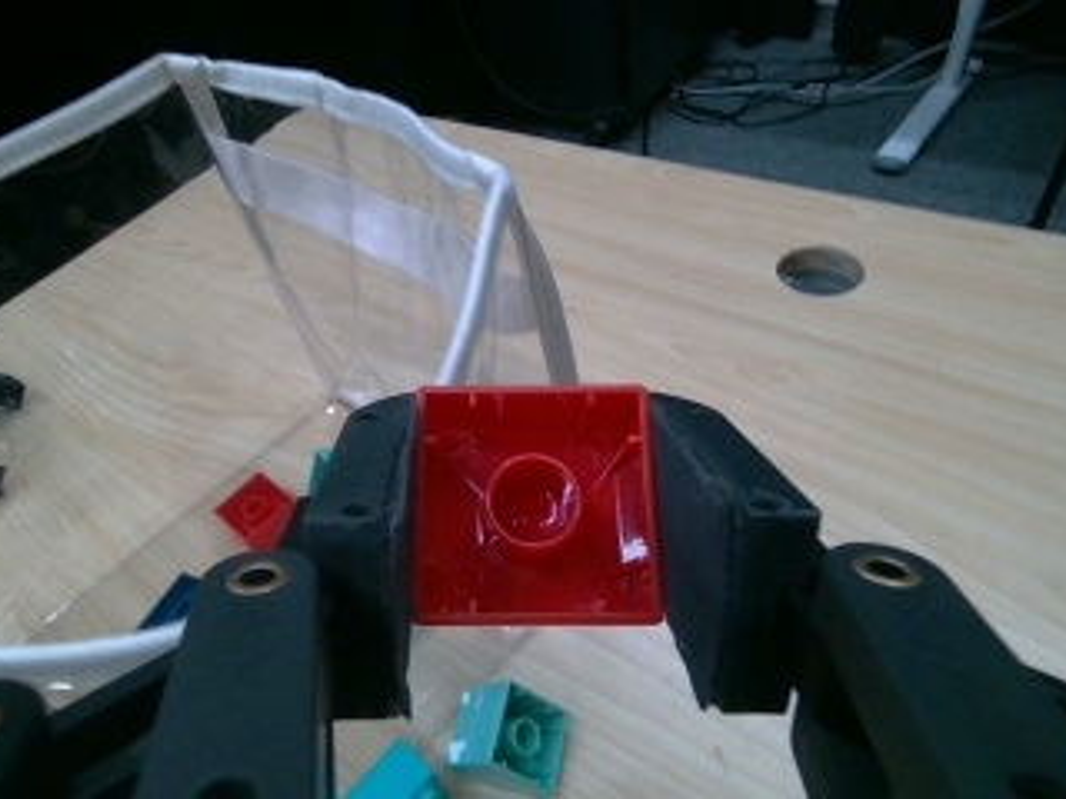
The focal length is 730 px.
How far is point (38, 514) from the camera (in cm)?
42.2
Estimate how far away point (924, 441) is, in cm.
34.7
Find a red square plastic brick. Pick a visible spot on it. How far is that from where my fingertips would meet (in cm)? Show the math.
Where the fingertips would meet: pixel (525, 442), depth ≈ 11.2 cm
Red square plastic brick: pixel (534, 504), depth ≈ 10.2 cm
Ahead = object depth - fingertip depth = 10.2 - 11.2 = -1.0 cm
Right of the fingertips ≈ 0.1 cm
Down from the fingertips ≈ 0.8 cm
Distance = √(ahead² + right² + down²) = √((-1.0)² + 0.1² + 0.8²) = 1.3 cm
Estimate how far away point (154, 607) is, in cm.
34.6
